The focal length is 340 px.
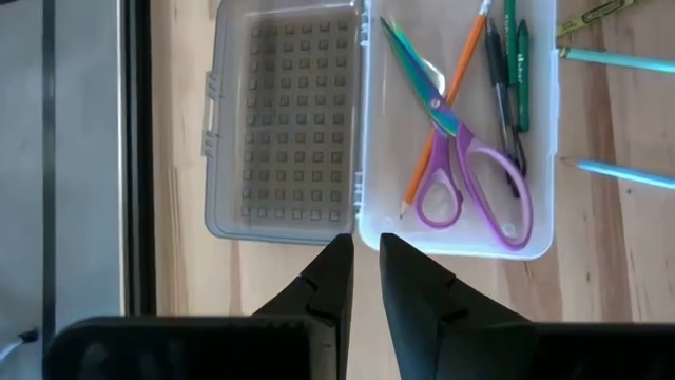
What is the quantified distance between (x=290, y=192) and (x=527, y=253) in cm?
20.0

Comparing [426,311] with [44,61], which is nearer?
[426,311]

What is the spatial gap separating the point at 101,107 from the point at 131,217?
149.6cm

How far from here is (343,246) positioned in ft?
0.31

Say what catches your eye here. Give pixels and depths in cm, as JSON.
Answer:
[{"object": "supply box", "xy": [538, 158], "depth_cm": 25.8}]

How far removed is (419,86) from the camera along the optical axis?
0.28m

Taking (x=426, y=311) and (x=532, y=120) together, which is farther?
(x=532, y=120)

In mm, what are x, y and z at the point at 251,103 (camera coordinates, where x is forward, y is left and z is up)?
(328, 85, 85)

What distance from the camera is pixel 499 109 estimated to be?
26.9 cm

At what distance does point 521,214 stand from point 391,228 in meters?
0.10

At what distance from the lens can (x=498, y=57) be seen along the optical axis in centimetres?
26.8

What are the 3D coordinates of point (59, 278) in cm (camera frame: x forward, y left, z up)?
(152.4, 126.5, -38.5)

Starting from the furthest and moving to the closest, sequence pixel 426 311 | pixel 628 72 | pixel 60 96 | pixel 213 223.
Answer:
pixel 60 96, pixel 213 223, pixel 628 72, pixel 426 311

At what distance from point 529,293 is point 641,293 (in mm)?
72

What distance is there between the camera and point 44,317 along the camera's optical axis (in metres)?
1.53

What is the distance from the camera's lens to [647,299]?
0.24m

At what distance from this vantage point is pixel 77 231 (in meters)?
1.51

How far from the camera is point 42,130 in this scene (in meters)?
1.59
